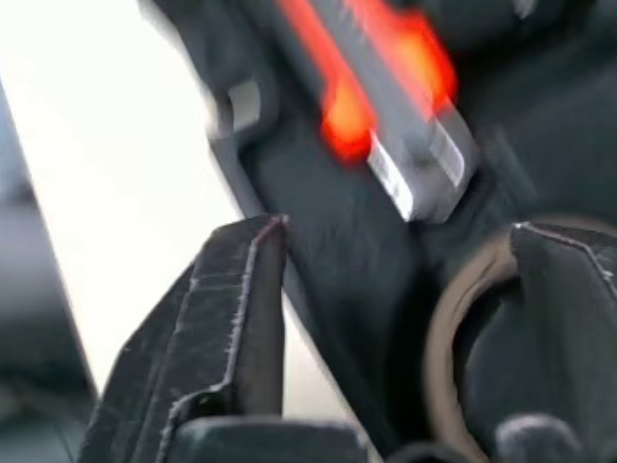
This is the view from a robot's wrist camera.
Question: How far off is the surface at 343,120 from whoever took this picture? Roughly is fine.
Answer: roughly 14 cm

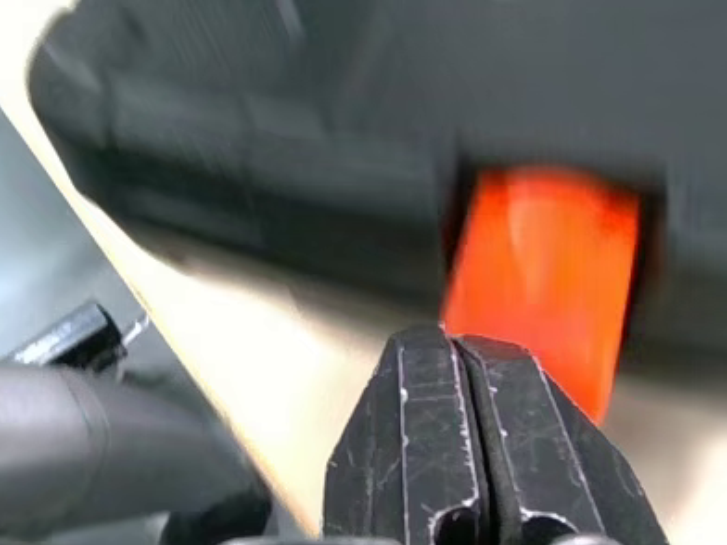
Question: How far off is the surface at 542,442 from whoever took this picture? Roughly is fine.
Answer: roughly 7 cm

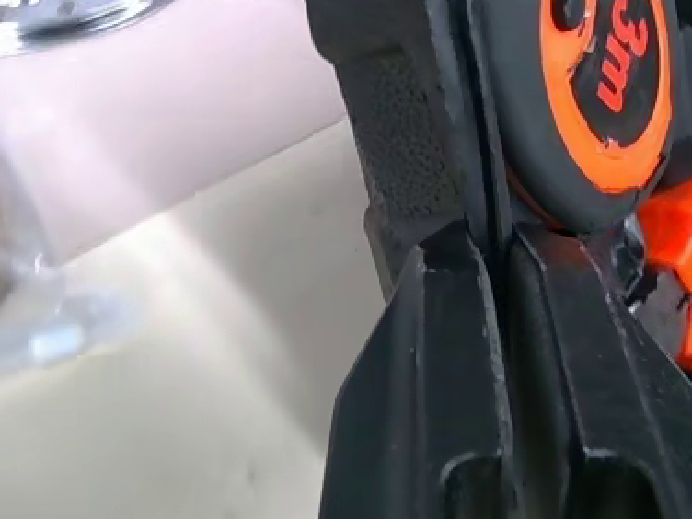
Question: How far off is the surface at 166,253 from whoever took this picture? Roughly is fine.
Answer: roughly 21 cm

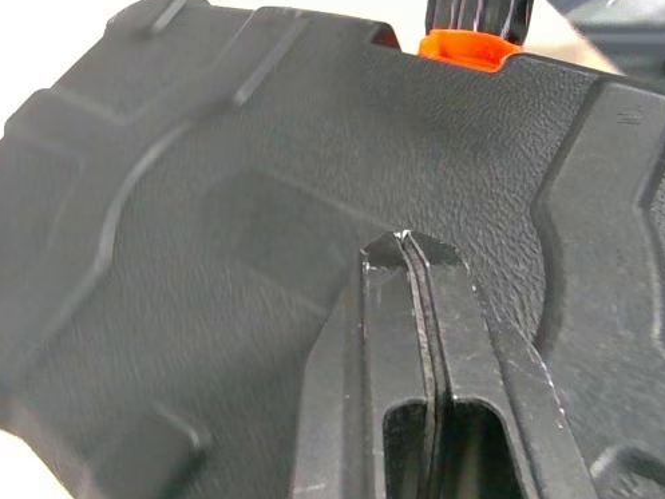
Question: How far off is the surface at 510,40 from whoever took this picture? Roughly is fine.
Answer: roughly 14 cm

